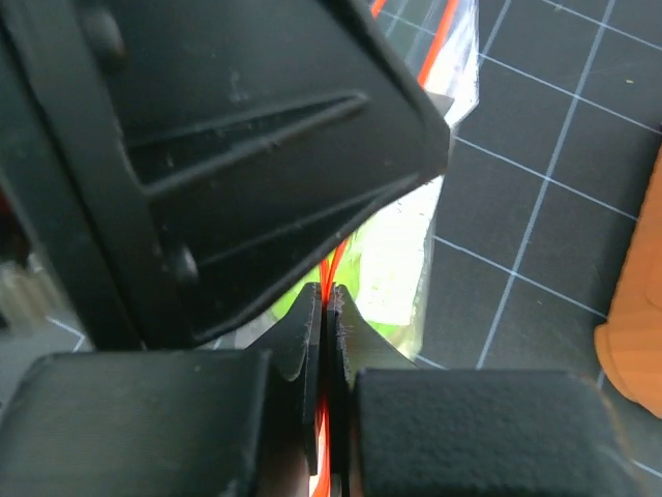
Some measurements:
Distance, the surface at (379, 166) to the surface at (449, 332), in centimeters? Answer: About 30 centimetres.
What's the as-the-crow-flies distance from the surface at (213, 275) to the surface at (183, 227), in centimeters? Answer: About 1 centimetre.
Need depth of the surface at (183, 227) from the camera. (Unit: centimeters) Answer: About 6 centimetres.
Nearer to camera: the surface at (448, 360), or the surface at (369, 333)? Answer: The surface at (369, 333).
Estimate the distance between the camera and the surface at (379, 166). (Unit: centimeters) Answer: About 9 centimetres.
